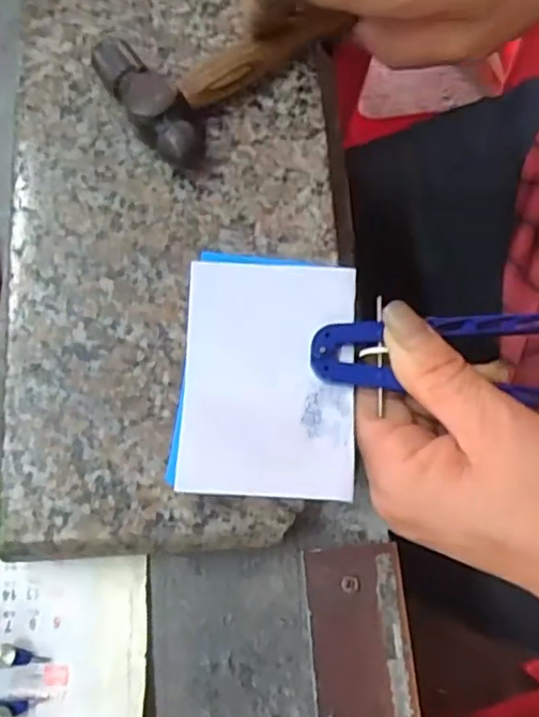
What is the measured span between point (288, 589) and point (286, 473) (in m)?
0.05

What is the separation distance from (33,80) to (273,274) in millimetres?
139

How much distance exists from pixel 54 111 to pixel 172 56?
0.192 ft

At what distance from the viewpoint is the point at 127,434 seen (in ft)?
0.80

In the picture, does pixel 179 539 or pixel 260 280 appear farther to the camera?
pixel 260 280

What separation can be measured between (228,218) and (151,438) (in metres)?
0.10

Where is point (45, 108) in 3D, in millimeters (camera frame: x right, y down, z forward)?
(-97, -108, 281)

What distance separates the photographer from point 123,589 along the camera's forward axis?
25.1cm

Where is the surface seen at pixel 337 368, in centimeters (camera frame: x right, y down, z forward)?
(2.6, 0.4, 24.7)

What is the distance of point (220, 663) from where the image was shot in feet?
0.81

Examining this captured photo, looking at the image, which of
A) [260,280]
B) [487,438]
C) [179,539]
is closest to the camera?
[487,438]

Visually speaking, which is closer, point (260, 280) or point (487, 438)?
point (487, 438)

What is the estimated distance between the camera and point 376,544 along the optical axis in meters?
0.26

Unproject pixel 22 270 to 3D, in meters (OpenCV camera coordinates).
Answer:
(-0.098, -0.035, 0.260)

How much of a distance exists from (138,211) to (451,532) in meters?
0.17

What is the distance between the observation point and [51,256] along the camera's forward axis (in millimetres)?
263

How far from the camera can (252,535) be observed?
0.24 metres

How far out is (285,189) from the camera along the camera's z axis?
0.27 m

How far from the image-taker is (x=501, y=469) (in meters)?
0.21

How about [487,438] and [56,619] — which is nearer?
[487,438]

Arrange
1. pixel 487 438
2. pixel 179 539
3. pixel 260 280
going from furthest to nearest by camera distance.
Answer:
pixel 260 280, pixel 179 539, pixel 487 438

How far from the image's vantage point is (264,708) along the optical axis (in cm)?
24.3

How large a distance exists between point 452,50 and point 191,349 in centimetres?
15.9
